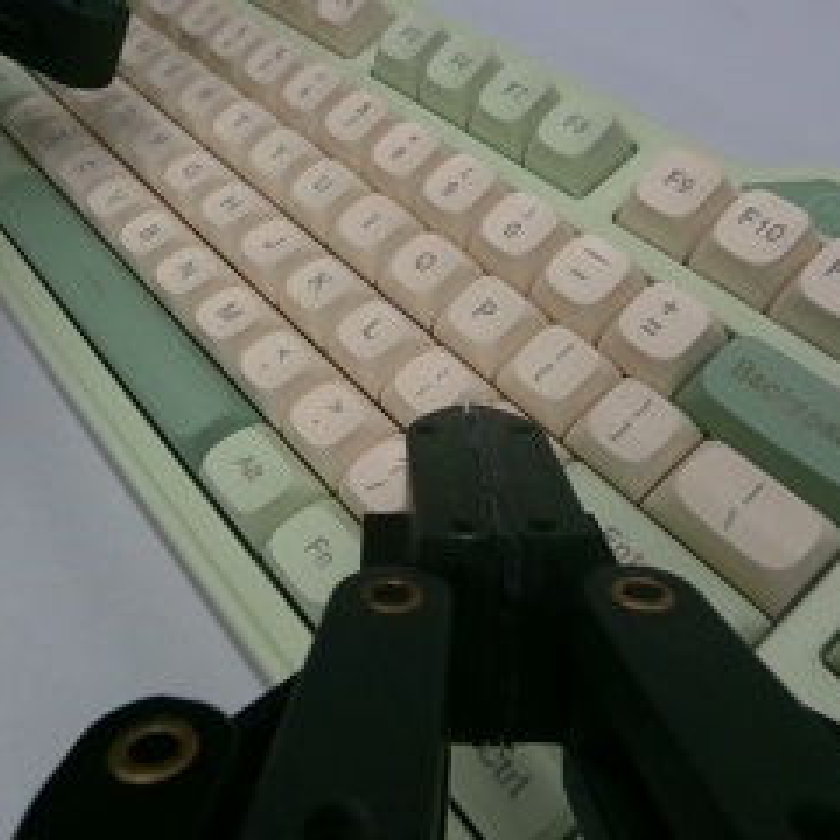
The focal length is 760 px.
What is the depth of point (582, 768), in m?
0.07
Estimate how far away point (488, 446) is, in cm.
9.6
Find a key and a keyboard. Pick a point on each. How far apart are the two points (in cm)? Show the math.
Key: pixel (726, 505), depth: about 12.4 cm
Keyboard: pixel (337, 232), depth: about 17.5 cm
Offset across the image: about 8.8 cm
Depth offset = 17.5 - 12.4 = 5.1 cm
Distance = sqrt(offset across the image^2 + depth offset^2) = sqrt(8.8^2 + 5.1^2) = 10.2 cm
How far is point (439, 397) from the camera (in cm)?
14.6
